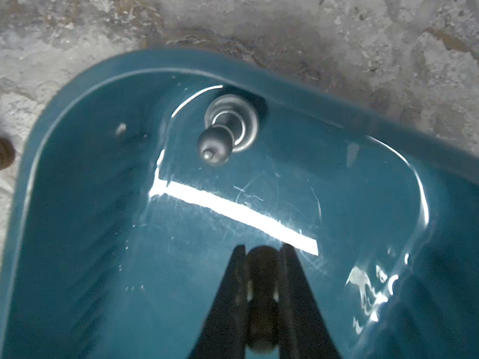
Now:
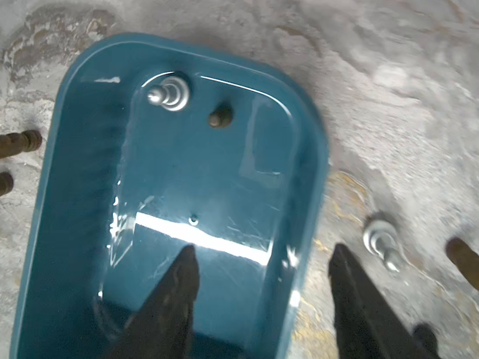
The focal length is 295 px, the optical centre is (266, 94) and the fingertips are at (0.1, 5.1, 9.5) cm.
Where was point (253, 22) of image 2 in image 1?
[385, 17]
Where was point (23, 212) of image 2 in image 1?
out of view
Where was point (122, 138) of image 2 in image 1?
[143, 179]
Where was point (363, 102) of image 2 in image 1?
out of view
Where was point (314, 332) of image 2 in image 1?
out of view
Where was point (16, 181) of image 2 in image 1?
out of view
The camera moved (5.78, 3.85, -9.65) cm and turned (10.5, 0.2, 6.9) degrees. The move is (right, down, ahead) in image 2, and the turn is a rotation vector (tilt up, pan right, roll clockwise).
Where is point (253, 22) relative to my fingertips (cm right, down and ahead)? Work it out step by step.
In image 1: (385, 17)
Lens distortion: small
With the camera's turn undone = (385, 17) rotated by (-10.5, -0.2, -6.9) degrees = (373, 60)
Disparity in x = 373 - 253 = 120 px
Pixels from centre = 373 - 266 = 107 px
Depth = (focal length * move right - pixels from centre * move ahead) / disparity = (295 * 5.78 - 107 * (-9.65)) / 120 = (1705.1 - (-1032.55)) / 120 = 2737.65 / 120 = 22.8 cm
Right of the camera ≈ -1.0 cm
Down from the camera ≈ -5.2 cm
Offset = (right, down, depth) - fingertips = (-1.0, -5.2, 22.8) - (0.1, 5.1, 9.5) = (-1.1, -10.3, 13.3) cm
Between the fingers? no
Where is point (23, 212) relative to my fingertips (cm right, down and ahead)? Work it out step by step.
In image 1: out of view, so can't triangulate
Depth ≈ 24.6 cm
Right of the camera ≈ -20.3 cm
Down from the camera ≈ 9.2 cm
Offset = (right, down, depth) - fingertips = (-20.3, 9.2, 24.6) - (0.1, 5.1, 9.5) = (-20.4, 4.1, 15.1) cm
Between the fingers? no
